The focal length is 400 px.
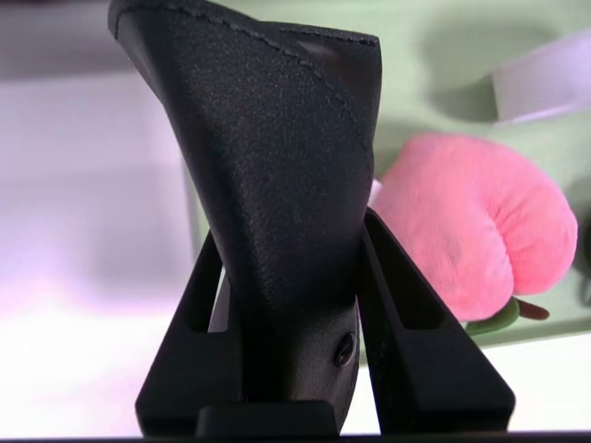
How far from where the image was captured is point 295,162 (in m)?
0.08

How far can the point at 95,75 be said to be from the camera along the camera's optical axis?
10.31 inches

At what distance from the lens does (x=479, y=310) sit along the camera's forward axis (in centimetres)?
22.5

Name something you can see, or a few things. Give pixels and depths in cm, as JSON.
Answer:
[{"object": "pouch", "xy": [272, 153], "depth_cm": 7.7}]

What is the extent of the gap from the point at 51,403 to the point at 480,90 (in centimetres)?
38.7

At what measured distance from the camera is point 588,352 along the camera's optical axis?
1.099ft

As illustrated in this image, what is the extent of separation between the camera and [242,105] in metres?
0.07

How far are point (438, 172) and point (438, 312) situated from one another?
16.3 cm

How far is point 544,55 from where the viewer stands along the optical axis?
0.23m

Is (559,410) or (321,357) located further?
(559,410)

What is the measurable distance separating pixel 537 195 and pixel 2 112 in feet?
1.11

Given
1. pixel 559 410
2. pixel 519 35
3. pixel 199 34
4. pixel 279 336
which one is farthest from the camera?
pixel 559 410

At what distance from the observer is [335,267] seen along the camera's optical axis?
98 millimetres

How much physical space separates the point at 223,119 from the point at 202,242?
0.720 feet

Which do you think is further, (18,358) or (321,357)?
(18,358)

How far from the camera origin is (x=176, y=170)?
10.79 inches

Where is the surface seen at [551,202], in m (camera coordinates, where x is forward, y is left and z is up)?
(0.231, -0.142, 0.011)

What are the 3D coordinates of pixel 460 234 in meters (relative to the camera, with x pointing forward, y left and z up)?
(0.218, -0.088, -0.007)
